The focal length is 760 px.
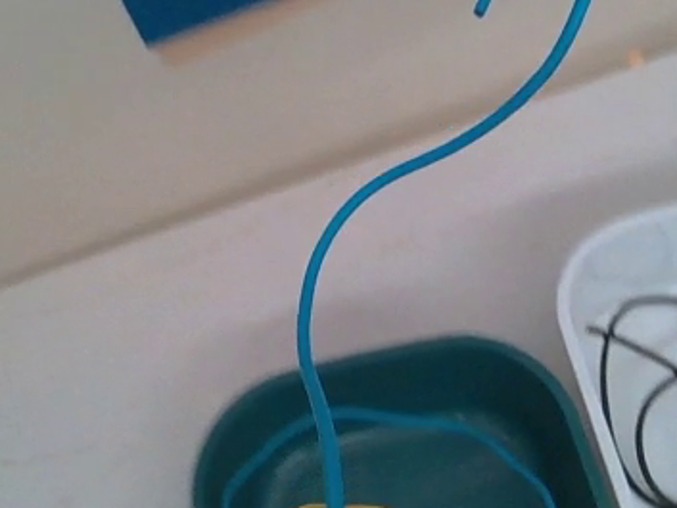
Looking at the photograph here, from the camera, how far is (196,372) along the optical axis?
41.8 centimetres

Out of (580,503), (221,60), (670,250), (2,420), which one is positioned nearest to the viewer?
(580,503)

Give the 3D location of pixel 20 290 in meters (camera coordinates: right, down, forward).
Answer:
(-0.200, 0.023, 0.470)

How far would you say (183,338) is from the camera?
0.43 metres

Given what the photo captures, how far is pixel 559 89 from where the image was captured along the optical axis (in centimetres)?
47.6

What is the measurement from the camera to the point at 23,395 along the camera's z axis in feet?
1.41

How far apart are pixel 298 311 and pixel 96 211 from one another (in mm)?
145

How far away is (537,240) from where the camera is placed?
0.42 m

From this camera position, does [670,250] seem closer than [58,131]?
Yes

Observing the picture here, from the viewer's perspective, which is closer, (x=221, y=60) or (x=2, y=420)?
(x=221, y=60)

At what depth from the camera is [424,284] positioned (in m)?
0.42

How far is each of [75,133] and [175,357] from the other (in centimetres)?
13.4

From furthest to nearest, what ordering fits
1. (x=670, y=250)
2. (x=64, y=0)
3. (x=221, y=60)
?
(x=221, y=60), (x=670, y=250), (x=64, y=0)

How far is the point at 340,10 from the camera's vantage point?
0.39 m

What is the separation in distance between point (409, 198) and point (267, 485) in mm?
187

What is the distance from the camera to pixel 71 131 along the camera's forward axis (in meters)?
0.40

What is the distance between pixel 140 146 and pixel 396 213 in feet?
0.50

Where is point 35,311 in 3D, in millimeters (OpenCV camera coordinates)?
(-186, 35, 460)

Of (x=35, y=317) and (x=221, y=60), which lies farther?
(x=35, y=317)

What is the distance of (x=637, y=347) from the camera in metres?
0.36

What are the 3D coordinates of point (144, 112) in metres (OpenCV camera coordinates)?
(-0.104, -0.076, 0.404)

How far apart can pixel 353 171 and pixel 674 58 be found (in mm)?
211

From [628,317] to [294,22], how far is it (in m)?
0.23
